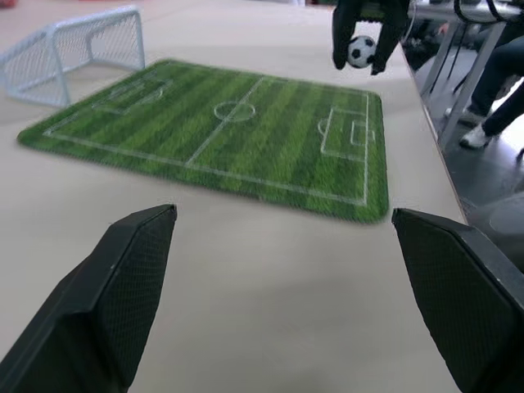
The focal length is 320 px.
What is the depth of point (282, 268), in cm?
14.2
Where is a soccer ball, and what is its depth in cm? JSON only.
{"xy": [363, 47], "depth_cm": 23.6}
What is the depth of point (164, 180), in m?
0.18
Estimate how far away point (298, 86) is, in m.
0.32
